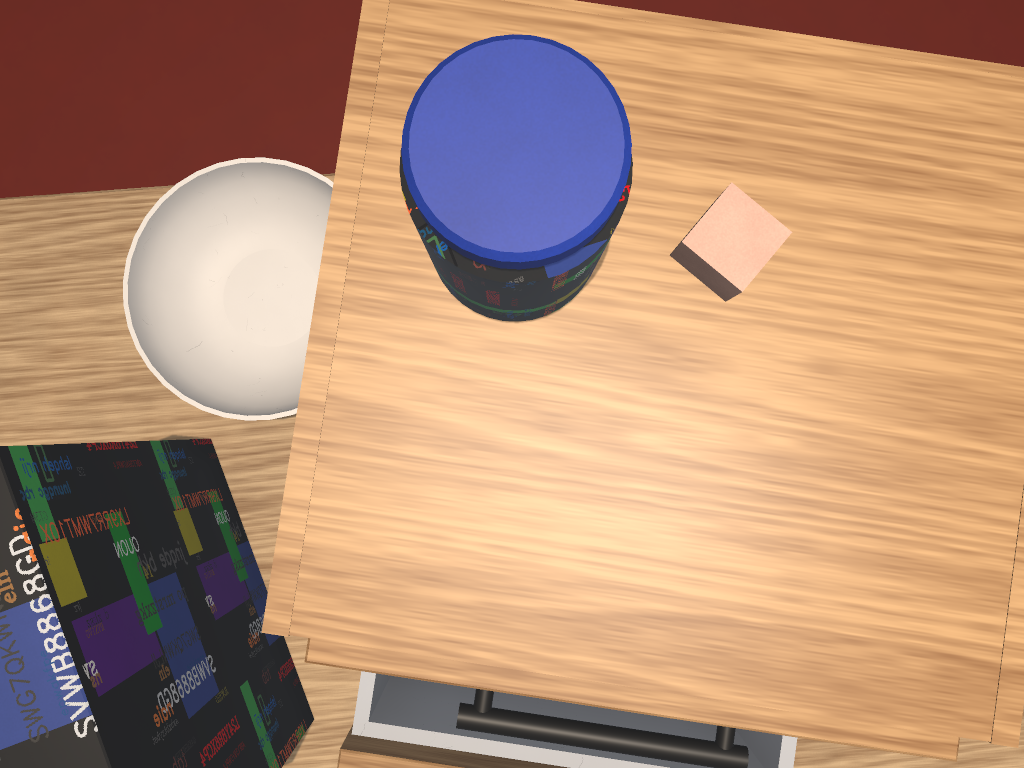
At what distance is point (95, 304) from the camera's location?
2.217 ft

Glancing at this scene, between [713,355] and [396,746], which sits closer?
[713,355]

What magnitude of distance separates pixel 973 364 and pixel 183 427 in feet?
1.630

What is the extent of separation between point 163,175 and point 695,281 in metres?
1.357

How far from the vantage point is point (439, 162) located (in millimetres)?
242

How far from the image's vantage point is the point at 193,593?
0.536 m

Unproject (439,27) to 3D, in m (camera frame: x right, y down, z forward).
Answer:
(-0.027, -0.130, 0.367)

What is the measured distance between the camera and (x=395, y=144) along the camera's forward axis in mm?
365

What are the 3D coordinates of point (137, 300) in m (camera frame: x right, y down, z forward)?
(-0.238, -0.053, 0.637)

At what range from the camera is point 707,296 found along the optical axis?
14.29 inches

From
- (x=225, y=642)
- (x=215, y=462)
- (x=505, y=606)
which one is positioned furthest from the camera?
(x=215, y=462)

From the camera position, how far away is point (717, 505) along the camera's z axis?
36.0 cm

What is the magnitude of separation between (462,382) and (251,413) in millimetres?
309

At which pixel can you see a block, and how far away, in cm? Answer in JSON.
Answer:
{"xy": [730, 243], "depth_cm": 33.7}

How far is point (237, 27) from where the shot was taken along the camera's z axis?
61.24 inches

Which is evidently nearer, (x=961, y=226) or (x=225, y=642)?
(x=961, y=226)

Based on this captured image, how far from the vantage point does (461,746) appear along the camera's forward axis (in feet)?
1.778

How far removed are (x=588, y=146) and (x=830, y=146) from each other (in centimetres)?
16.0
